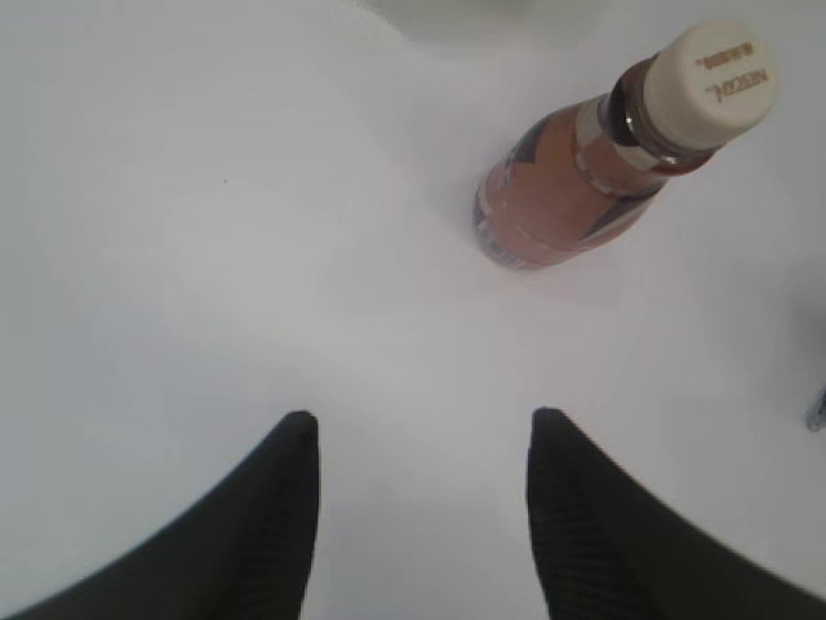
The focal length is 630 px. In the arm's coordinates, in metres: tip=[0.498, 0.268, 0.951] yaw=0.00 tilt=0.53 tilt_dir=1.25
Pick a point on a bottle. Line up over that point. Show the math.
Bottle: at (586, 171)
Where the gripper would land: (348, 406)
Gap right in the picture ≈ 0.070 m
Gap up in the picture ≈ 0.083 m
Picture right, in the arm's axes = (cos(yaw), sin(yaw)) = (cos(0.00), sin(0.00)) = (1.000, 0.000)
Picture up, in the arm's axes = (-sin(yaw), cos(yaw)) = (0.000, 1.000)
Move = gap right × picture right + gap up × picture up = 0.070 × (1.000, 0.000) + 0.083 × (0.000, 1.000) = (0.070, 0.083) m
New position = tip + move = (0.498, 0.268) + (0.070, 0.083) = (0.568, 0.351) m
Distance to move = √(0.070² + 0.083²) = 0.109 m
Lined up already (within 0.02 m)? 0.109 ≥ 0.02, so no
